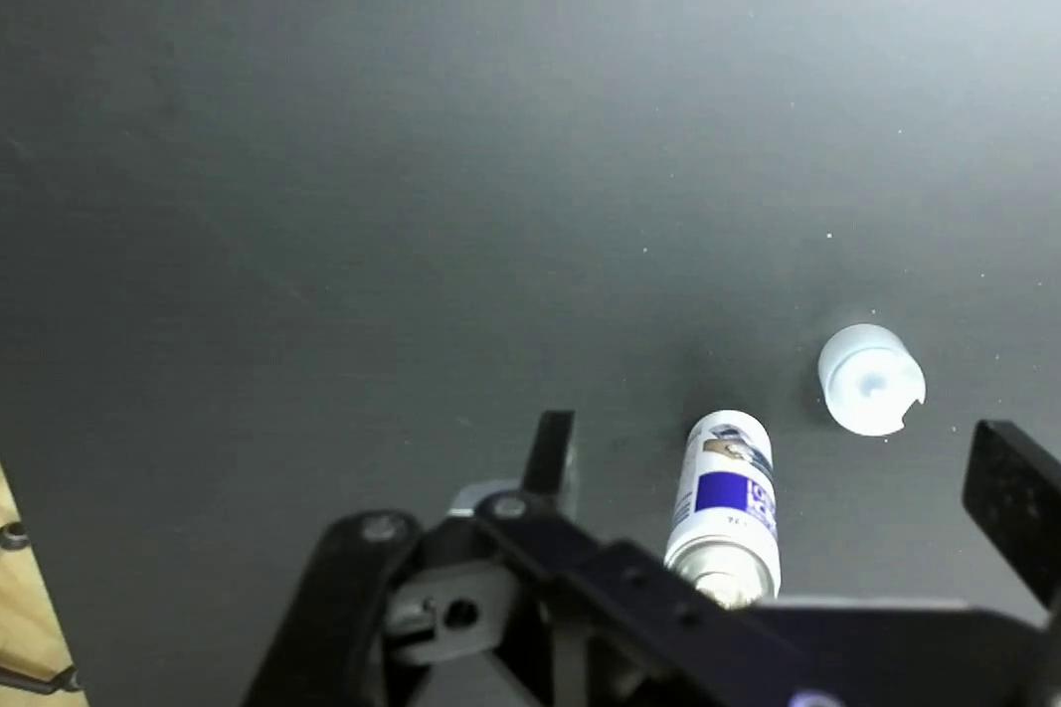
Report the depth value at the lid. Roughly is fine.
The z-distance from the camera to the lid is 18 in.

Ignore everything else; how wide is the lid? Roughly is fine.
The true width of the lid is 2 in.

